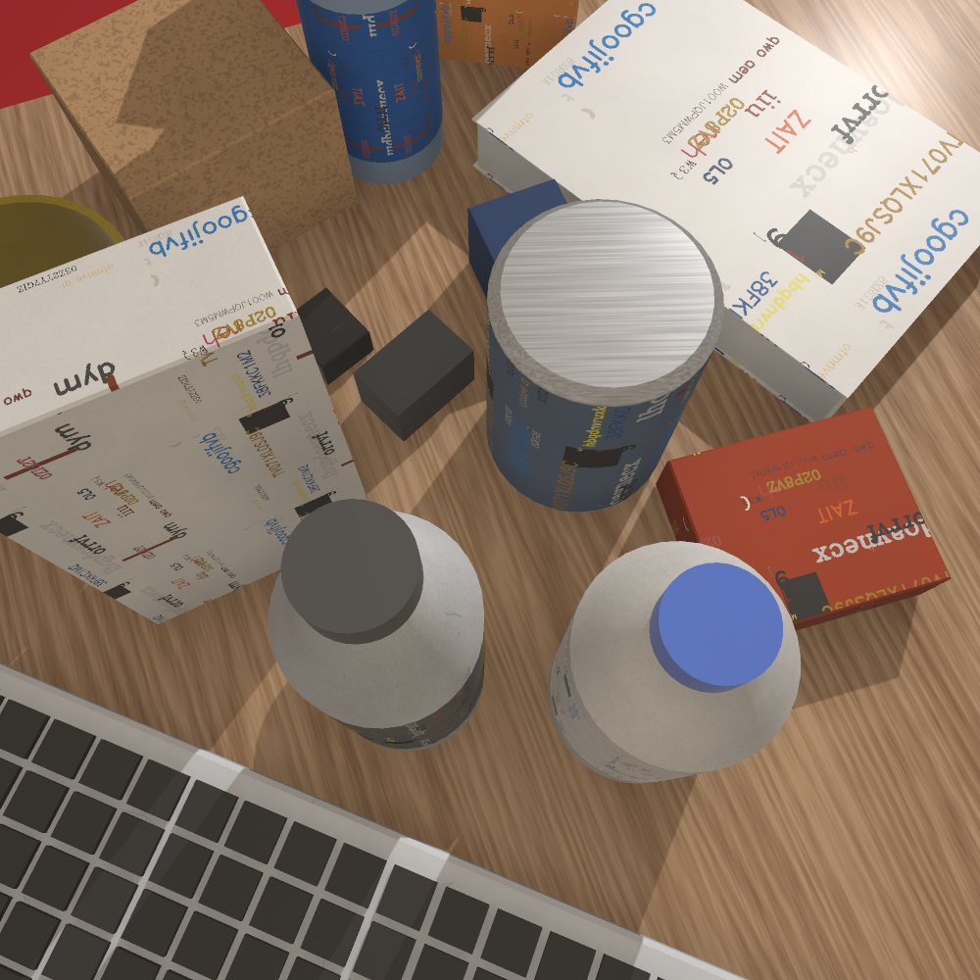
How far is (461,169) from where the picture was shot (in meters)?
0.428

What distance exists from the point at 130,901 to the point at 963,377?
1.269 feet

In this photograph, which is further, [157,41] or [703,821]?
[157,41]

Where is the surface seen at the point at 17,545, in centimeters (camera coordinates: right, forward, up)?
(-19.0, 36.5, -2.2)

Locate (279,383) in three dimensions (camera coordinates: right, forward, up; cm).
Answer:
(-5.5, 23.6, 2.8)

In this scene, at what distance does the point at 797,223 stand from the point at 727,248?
0.033m

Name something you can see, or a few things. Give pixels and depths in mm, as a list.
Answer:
- can [595,349]: 272 mm

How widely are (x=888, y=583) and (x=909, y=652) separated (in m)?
0.038

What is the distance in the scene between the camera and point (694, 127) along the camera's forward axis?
1.306 ft

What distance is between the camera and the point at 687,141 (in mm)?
395

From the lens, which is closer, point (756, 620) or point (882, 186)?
point (756, 620)

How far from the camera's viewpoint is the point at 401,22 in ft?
1.127

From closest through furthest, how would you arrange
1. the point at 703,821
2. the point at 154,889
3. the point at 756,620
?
1. the point at 756,620
2. the point at 154,889
3. the point at 703,821

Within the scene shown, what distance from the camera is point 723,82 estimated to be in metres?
0.406

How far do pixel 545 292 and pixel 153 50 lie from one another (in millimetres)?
206

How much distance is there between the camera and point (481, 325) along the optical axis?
0.400m

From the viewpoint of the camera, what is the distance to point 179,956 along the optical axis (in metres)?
0.300

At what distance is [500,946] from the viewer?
30.2cm
